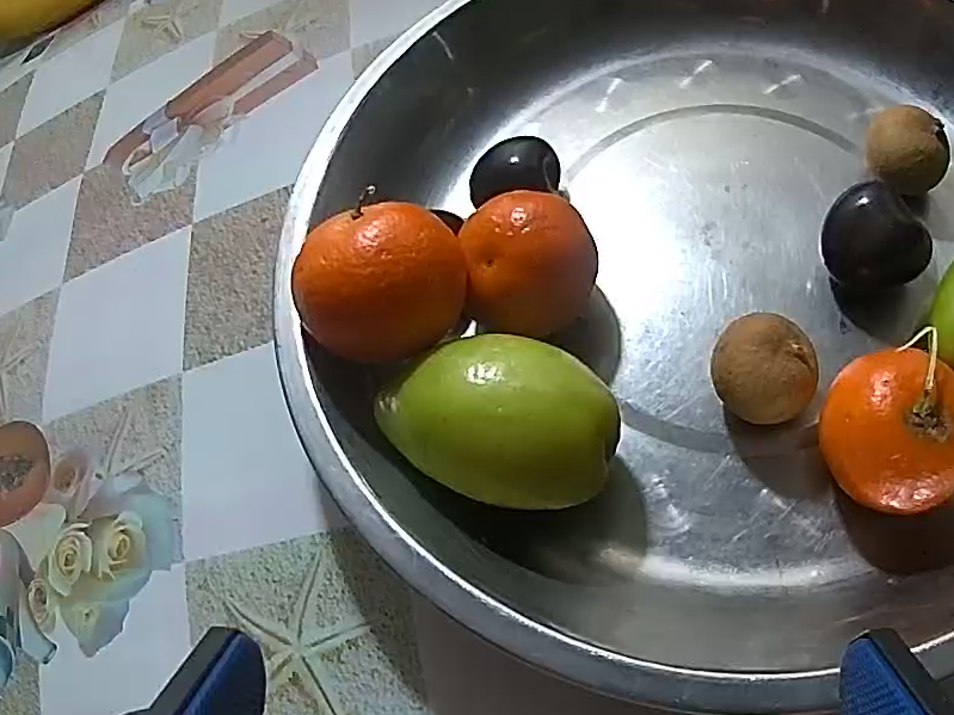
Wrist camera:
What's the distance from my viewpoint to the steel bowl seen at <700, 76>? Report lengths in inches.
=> Around 8.5 in
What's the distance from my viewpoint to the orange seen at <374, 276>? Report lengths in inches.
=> Around 5.9 in
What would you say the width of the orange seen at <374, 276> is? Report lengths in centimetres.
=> Around 3.9 cm
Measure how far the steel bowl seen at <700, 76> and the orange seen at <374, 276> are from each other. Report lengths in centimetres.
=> Around 13.6 cm
